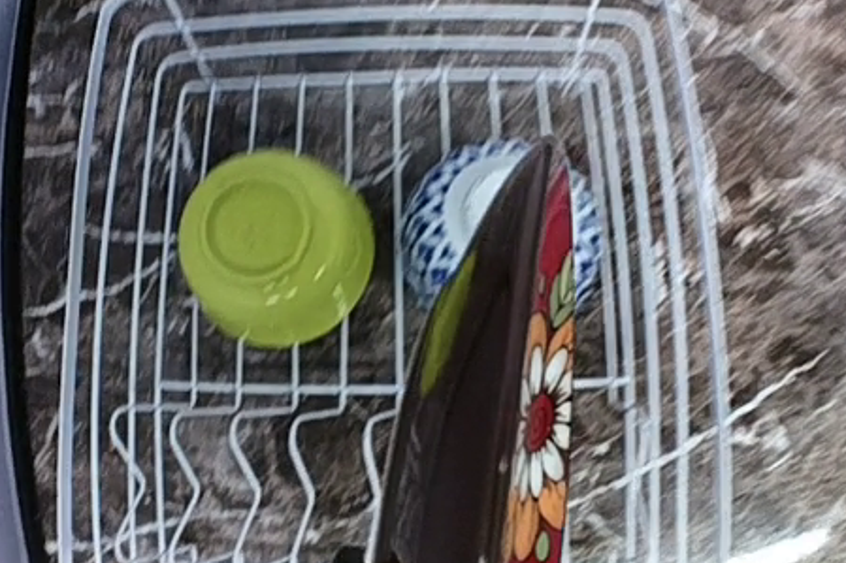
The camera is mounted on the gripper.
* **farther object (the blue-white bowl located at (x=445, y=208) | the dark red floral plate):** the blue-white bowl
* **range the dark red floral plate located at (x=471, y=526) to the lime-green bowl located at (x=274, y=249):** 0.27 m
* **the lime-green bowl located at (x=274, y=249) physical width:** 0.10 m
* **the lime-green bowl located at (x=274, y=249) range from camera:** 0.32 m
